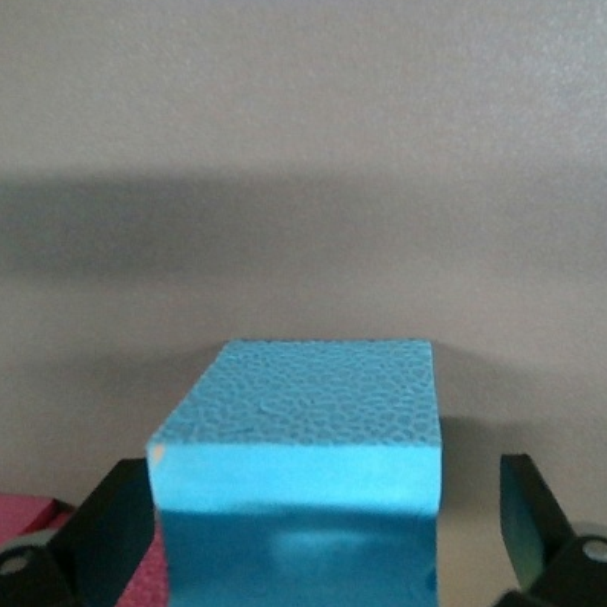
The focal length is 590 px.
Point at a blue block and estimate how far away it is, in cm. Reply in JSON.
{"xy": [297, 460], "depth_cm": 11.6}
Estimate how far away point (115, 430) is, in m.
0.18
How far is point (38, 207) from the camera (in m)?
0.17
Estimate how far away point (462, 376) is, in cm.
17.1
